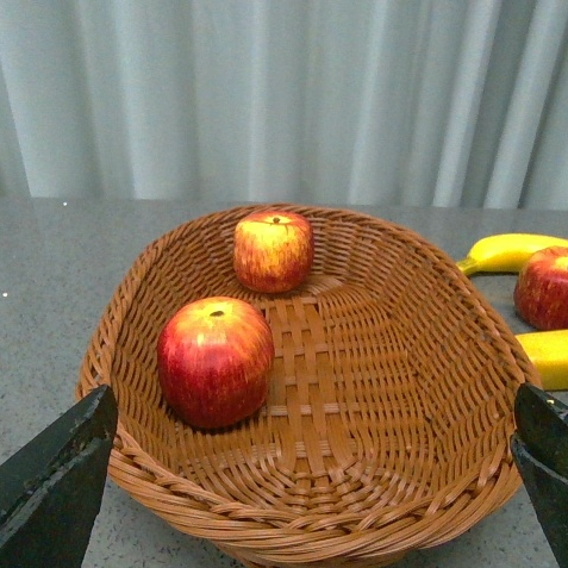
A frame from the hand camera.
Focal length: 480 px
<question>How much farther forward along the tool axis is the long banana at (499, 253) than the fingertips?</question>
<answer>Roughly 35.6 centimeters.</answer>
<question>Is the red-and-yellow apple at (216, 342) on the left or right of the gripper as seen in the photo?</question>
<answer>Left.</answer>
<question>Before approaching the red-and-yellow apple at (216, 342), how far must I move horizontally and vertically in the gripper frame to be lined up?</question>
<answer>Left by 3.5 centimeters, then down by 8.2 centimeters.</answer>
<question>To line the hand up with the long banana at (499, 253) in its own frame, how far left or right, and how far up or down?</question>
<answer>Right by 22.8 centimeters, then down by 13.5 centimeters.</answer>
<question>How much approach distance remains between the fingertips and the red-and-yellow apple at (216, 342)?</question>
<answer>Roughly 13.1 centimeters.</answer>
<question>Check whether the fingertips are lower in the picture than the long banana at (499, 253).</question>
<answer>Yes.</answer>
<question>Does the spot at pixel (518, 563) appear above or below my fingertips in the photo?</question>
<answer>Below.</answer>
